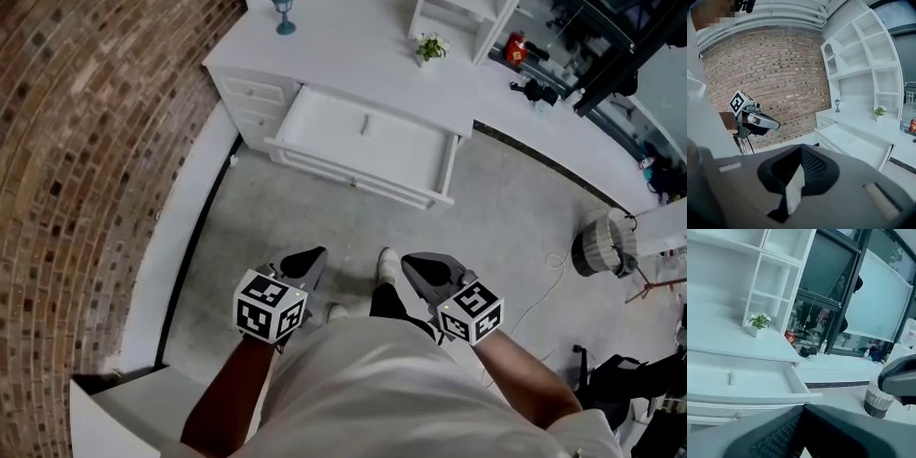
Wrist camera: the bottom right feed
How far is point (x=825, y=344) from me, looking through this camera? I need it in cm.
197.5cm
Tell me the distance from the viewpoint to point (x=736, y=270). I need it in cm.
98.1cm
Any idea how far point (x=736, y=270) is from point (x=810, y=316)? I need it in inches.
42.3in
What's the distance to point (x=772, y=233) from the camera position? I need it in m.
0.917m
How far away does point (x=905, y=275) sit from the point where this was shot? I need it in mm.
2256mm
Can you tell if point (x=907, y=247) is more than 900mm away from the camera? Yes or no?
yes
